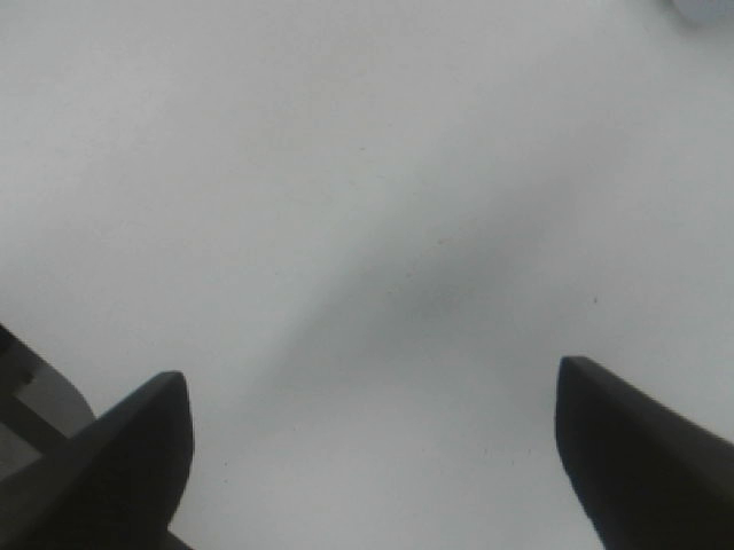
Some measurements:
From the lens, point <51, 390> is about 25.4 centimetres away.
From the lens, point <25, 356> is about 25.4 centimetres away.
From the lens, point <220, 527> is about 27.7 centimetres away.
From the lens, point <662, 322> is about 30.0 centimetres away.
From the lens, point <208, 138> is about 25.8 centimetres away.
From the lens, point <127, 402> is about 10.0 centimetres away.
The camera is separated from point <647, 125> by 28.8 centimetres.
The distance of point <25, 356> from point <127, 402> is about 19.0 centimetres.
